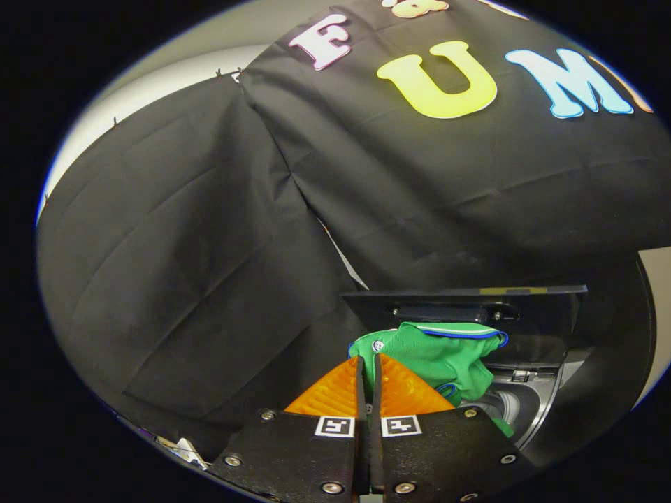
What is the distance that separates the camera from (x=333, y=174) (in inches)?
29.56

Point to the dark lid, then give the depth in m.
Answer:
(479, 304), 0.227 m

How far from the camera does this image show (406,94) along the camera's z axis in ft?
1.733

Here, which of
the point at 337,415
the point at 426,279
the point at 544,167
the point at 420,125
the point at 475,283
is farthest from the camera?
the point at 426,279

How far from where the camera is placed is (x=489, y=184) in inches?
20.90

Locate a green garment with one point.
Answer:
(440, 353)

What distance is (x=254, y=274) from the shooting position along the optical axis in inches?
28.94

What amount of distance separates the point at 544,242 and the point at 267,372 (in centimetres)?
106.7

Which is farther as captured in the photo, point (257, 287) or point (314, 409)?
point (257, 287)

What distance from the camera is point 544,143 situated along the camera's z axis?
362mm

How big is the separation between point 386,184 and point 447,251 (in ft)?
1.061

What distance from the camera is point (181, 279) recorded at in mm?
603

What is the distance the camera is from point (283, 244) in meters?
0.780

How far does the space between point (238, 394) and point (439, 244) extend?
939 mm

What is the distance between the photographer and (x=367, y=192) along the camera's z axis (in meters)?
0.733

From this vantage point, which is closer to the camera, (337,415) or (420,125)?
(337,415)

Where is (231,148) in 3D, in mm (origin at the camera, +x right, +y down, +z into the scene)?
(-424, -454, 741)

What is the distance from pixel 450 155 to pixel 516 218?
296 mm

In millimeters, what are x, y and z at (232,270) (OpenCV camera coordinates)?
(-343, 65, 702)
